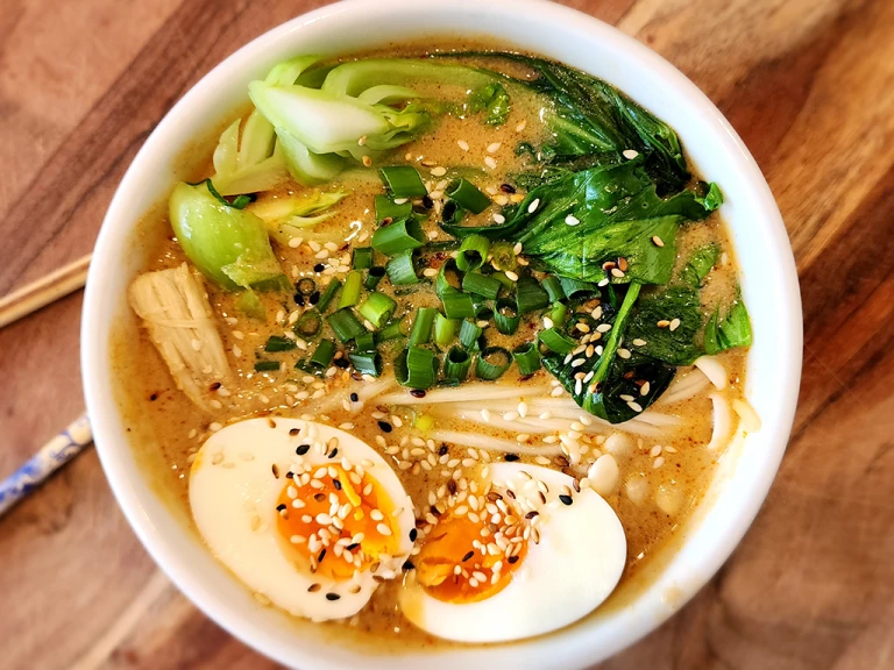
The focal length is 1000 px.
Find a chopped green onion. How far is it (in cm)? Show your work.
Pixel: (398, 237)
Opposite edges: (370, 243), (421, 230)
Apparent size = sqrt((421 - 370)**2 + (243 - 230)**2) = 53 px
Actual size ~ 1.2 cm
Distance = focal length * actual size / apparent size = 1000 * 1.2 / 53 = 22.6 cm
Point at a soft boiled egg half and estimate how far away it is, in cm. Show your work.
Pixel: (302, 513)
Opposite edges: (199, 453), (399, 571)
Apparent size = sqrt((399 - 199)**2 + (571 - 453)**2) = 232 px
Actual size ~ 5.3 cm
Distance = focal length * actual size / apparent size = 1000 * 5.3 / 232 = 22.8 cm
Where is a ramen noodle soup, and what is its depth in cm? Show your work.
Pixel: (437, 344)
Opposite edges: (125, 386), (744, 307)
Apparent size = sqrt((744 - 125)**2 + (386 - 307)**2) = 624 px
Actual size ~ 14.3 cm
Distance = focal length * actual size / apparent size = 1000 * 14.3 / 624 = 22.9 cm
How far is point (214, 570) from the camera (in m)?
0.225
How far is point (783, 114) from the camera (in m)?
0.241
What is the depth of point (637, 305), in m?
0.228
